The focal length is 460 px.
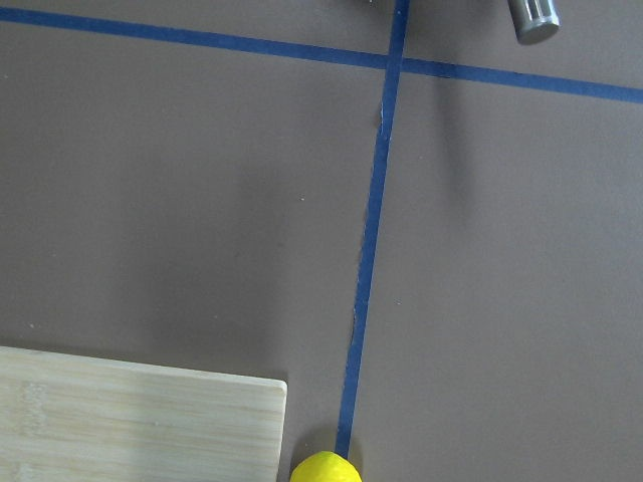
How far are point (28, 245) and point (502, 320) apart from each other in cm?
34.7

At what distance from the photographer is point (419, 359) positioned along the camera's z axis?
335 millimetres

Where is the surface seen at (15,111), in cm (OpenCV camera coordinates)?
(-22.2, -9.2, 33.4)

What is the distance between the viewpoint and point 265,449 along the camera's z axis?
0.326 meters

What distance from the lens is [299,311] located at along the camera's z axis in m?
0.335

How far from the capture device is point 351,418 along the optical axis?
33.5 centimetres

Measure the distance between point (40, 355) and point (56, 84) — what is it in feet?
0.635

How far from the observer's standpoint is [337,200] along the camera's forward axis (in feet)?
1.095

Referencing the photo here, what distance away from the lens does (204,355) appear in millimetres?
335

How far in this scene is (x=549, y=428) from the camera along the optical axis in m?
0.335

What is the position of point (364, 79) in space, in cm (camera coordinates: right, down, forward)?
(3.0, -11.4, 33.3)

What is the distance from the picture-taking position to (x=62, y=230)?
0.335 meters

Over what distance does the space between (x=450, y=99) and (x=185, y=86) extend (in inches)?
7.49

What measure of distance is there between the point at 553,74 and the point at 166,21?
280 mm

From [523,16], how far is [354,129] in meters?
0.137

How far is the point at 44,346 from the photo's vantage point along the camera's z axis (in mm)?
335

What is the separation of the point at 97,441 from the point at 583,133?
0.406 metres

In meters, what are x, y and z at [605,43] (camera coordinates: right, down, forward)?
(0.203, -0.141, 0.332)
